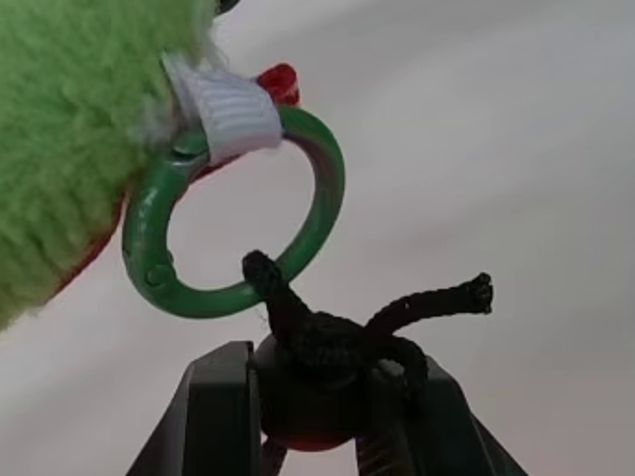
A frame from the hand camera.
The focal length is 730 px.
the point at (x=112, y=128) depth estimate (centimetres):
6.5
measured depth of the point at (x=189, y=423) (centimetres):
7.3
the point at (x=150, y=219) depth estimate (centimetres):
7.4
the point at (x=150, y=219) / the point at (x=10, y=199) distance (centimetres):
1.6
